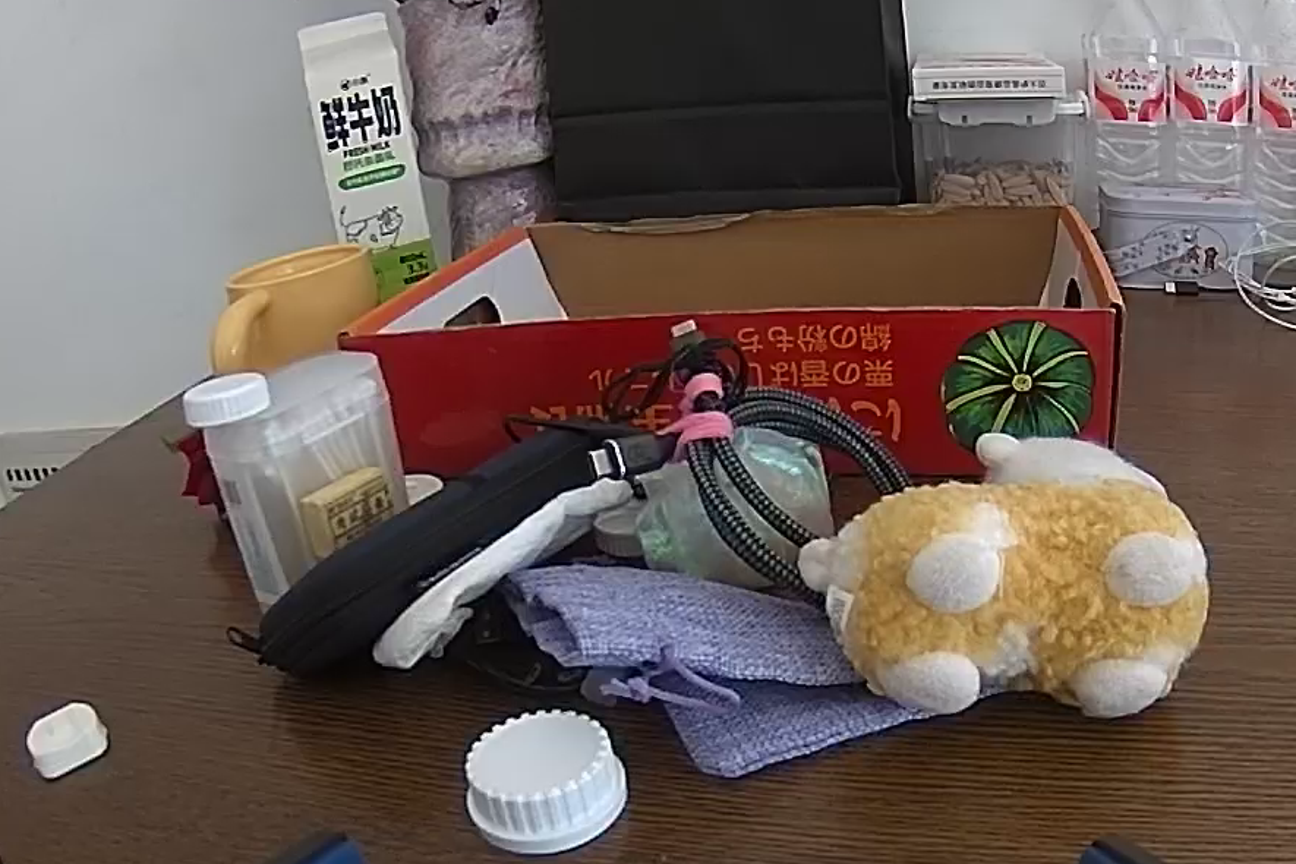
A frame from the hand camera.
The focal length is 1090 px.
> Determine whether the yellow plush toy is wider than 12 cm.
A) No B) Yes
A
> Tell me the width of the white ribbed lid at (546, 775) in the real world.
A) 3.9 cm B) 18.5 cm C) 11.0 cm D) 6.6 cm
A
